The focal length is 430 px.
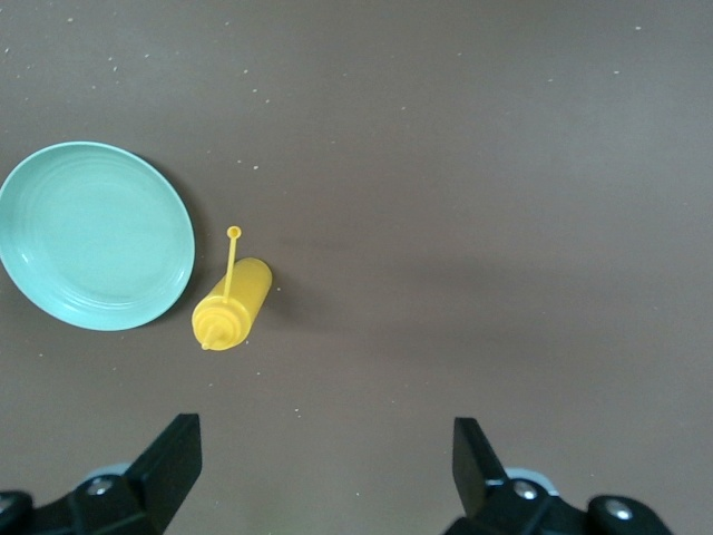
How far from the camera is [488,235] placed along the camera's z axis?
0.492 m

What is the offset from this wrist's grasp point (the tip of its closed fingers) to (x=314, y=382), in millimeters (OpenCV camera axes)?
(-44, 78, 362)

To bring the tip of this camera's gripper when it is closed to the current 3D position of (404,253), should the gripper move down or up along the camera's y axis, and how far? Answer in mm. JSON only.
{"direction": "up", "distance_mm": 78}

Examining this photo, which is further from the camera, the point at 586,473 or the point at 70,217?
the point at 586,473

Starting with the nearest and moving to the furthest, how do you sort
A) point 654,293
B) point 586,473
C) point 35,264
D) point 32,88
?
1. point 32,88
2. point 35,264
3. point 654,293
4. point 586,473

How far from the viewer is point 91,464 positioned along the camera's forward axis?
1.758 feet

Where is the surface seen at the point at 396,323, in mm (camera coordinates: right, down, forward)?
(43, 64, 511)

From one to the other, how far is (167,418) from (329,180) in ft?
1.151

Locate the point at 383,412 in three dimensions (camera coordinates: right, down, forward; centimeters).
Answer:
(3.1, 18.0, 54.2)

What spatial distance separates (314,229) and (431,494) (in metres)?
0.391

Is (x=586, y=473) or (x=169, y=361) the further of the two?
(x=586, y=473)

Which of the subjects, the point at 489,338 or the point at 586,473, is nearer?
the point at 489,338

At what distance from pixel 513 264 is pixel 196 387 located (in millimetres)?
404

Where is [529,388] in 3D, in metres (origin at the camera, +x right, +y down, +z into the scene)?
(0.217, 0.151, 0.547)

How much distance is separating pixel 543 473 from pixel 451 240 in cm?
35.4

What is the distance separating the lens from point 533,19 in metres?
0.439

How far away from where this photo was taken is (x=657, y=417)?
0.571 metres

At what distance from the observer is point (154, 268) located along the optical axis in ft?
1.542

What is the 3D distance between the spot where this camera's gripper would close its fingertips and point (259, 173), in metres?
0.350

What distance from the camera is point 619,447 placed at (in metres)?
0.579

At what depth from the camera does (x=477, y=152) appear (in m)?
0.469

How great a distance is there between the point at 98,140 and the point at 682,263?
26.66 inches

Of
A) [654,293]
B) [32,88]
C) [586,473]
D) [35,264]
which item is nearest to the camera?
[32,88]

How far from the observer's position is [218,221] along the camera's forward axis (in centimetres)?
46.9

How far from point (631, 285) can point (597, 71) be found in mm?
252

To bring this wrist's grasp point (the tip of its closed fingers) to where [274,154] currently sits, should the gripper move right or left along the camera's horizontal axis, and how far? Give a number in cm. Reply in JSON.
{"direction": "left", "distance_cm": 7.9}

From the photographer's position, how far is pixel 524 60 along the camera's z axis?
44.8 cm
